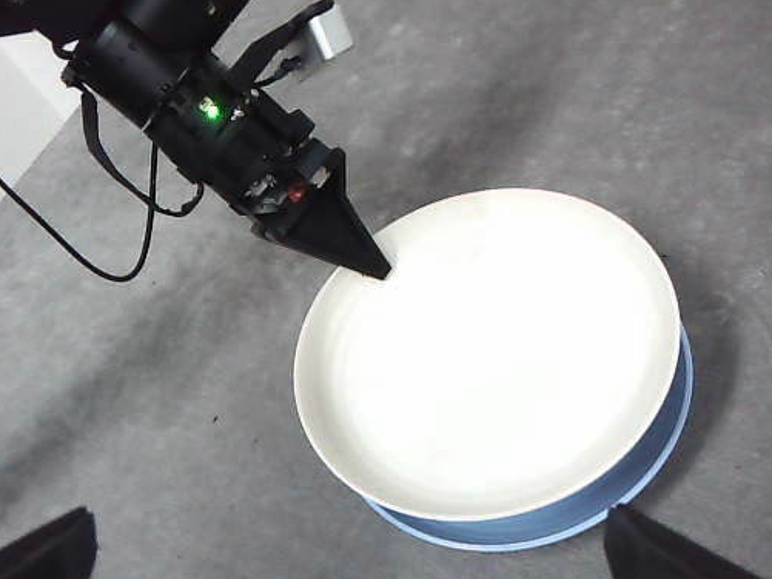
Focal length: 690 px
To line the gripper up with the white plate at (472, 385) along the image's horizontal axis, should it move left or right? Right.
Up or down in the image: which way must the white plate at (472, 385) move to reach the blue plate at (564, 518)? Down.
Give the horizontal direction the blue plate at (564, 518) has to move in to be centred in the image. Left.
